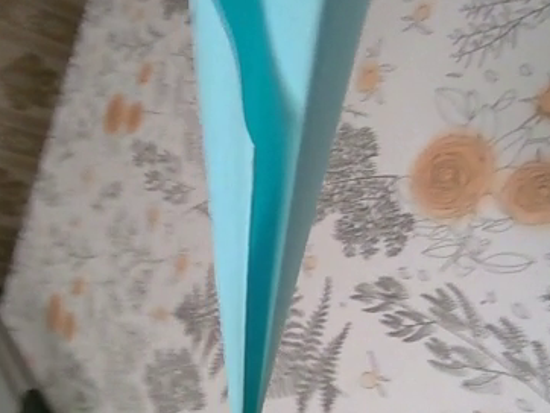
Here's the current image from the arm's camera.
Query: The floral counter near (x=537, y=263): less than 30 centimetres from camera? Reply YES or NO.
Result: YES
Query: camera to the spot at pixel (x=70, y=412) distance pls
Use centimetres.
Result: 50.6 centimetres
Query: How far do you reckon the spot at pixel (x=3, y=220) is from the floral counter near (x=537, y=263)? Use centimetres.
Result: 65.3 centimetres
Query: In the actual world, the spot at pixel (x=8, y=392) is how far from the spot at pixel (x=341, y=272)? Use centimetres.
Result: 47.7 centimetres
